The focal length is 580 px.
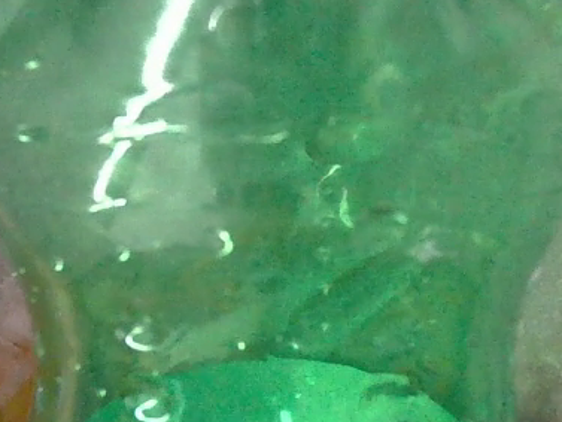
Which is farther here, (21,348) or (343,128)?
(21,348)

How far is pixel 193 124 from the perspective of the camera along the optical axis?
0.238 ft

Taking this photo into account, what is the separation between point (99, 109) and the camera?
7.4 cm

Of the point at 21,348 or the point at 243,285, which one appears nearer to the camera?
the point at 243,285

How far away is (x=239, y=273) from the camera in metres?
0.070

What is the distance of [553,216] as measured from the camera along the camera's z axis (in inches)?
3.59

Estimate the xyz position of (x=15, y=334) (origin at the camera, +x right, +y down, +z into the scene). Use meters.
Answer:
(-0.059, 0.027, 0.126)

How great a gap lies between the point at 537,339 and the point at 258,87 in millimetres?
62

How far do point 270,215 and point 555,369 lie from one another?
5.8 centimetres

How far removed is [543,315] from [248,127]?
5.9 cm

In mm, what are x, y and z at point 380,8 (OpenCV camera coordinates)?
(13, -27, 78)

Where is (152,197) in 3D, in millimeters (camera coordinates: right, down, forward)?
(-16, -2, 71)

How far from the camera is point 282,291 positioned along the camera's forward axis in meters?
0.070

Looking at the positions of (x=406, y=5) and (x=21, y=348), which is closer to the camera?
(x=406, y=5)

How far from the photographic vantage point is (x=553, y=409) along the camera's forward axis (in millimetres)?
96

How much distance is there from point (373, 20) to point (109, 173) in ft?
0.130

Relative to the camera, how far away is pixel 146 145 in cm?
7.3

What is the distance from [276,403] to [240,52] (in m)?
0.043

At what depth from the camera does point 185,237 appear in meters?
0.070

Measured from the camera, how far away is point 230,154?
72 millimetres

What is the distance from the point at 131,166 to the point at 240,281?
2.0cm
